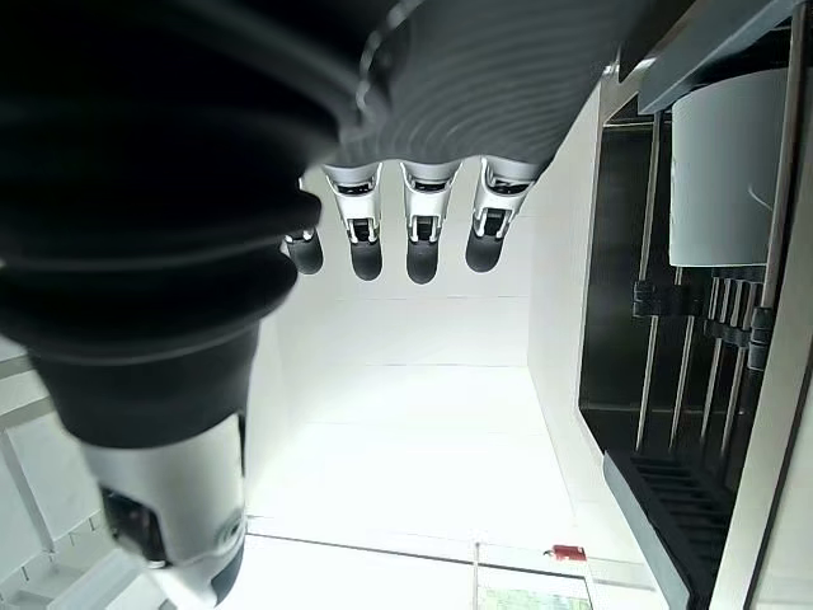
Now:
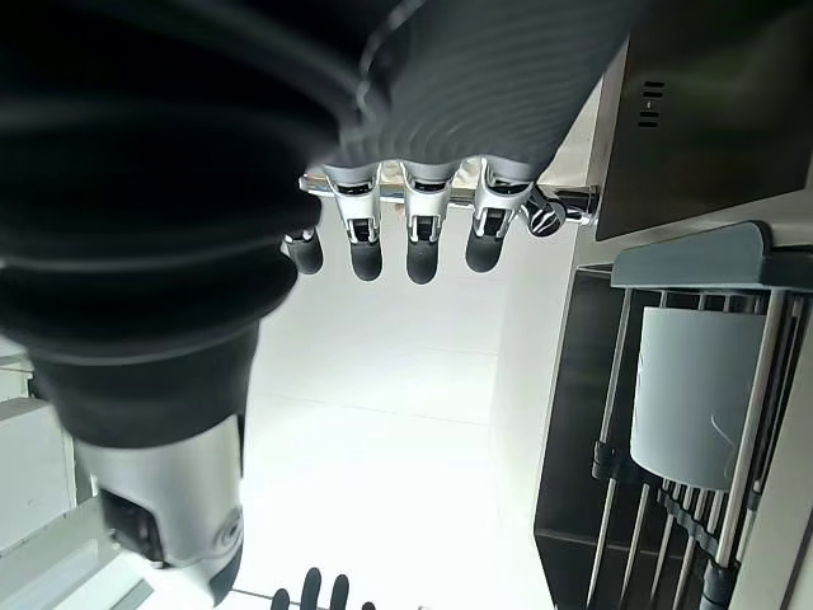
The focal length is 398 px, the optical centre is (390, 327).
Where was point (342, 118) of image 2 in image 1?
on the gripper
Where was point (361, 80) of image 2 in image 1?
on the gripper
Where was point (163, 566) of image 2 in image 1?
on the gripper
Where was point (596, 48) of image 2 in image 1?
on the gripper
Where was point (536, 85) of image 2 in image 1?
on the gripper
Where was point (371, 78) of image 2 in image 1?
on the gripper
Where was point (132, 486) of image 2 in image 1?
on the gripper
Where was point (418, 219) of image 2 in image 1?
on the gripper
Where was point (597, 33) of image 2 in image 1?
on the gripper
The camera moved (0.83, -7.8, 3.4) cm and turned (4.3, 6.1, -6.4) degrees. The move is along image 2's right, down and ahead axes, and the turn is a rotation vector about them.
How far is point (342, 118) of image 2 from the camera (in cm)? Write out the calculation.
Same point in image 1: it moves with the camera, so can't triangulate
Depth by eye ≈ 7.0 cm
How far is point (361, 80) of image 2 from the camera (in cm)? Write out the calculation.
Same point in image 1: it moves with the camera, so can't triangulate
Depth by eye ≈ 6.5 cm
